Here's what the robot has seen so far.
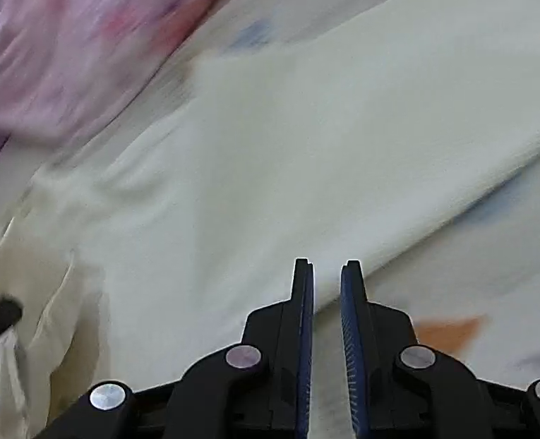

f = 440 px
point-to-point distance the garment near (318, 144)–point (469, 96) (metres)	0.117
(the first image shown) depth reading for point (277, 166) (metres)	0.336
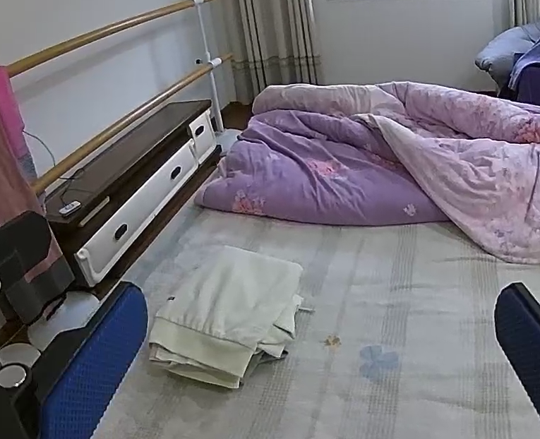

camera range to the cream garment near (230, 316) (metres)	0.878
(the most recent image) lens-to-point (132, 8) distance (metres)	2.534
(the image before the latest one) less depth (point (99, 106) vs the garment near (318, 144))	garment near (318, 144)
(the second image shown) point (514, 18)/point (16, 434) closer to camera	point (16, 434)
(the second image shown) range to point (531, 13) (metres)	2.605
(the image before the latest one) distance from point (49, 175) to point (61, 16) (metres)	0.217
